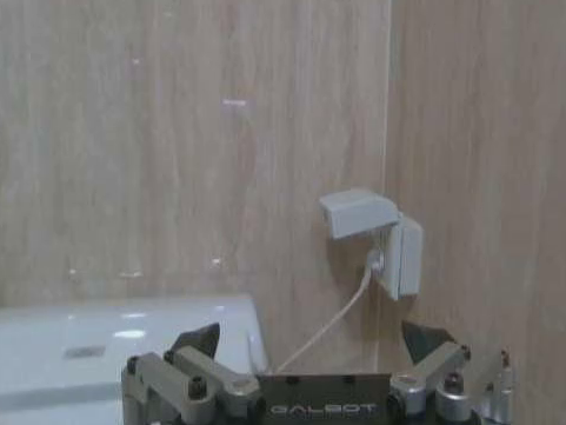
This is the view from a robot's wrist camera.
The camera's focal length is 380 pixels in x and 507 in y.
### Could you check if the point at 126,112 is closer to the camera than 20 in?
No.

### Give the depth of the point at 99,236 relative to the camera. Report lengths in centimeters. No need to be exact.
It's 66 cm away.

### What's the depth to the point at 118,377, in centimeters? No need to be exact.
The depth is 41 cm.

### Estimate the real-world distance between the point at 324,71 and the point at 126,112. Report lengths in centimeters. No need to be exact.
I'd say 35 cm.

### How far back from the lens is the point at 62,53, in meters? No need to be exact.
Roughly 0.63 m.

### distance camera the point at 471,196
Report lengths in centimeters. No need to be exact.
Approximately 50 cm.

